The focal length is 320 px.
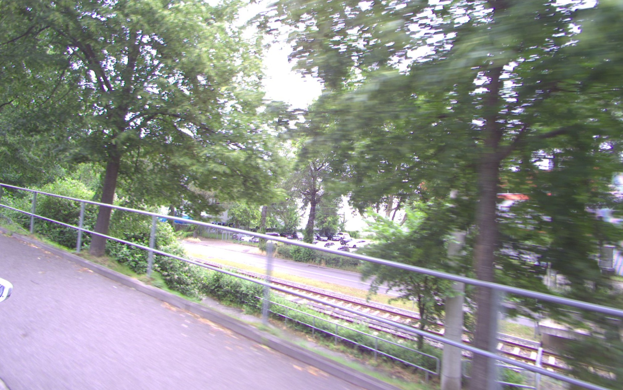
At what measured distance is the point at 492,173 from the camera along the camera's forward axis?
304 centimetres

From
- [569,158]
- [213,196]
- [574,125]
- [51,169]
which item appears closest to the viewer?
[569,158]

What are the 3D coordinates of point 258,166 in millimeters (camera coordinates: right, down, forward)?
(-1101, -716, 6480)

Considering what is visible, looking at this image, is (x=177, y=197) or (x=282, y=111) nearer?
(x=282, y=111)

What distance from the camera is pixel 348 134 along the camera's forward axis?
3.17 m

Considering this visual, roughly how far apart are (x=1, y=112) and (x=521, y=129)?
16.1m

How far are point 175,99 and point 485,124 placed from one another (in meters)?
4.90

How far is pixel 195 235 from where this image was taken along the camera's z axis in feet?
171

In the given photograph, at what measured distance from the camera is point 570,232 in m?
2.76

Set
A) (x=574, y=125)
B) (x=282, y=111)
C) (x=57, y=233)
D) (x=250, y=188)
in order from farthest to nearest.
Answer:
1. (x=57, y=233)
2. (x=250, y=188)
3. (x=282, y=111)
4. (x=574, y=125)

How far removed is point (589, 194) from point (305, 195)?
33428 millimetres

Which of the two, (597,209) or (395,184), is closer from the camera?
(597,209)

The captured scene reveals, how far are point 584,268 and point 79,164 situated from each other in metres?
7.66

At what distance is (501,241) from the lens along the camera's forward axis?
322 cm

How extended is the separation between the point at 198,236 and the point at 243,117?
182 feet

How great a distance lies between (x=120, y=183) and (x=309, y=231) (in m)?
28.4

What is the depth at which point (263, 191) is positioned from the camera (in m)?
6.97

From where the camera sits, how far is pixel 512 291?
4226 mm

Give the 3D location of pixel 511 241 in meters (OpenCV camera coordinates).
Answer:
(2.37, 0.44, 3.82)

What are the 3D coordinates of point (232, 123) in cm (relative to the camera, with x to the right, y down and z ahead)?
(-166, -159, 661)

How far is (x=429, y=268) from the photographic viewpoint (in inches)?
160

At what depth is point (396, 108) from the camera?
6.61 ft

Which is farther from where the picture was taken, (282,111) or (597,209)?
(282,111)
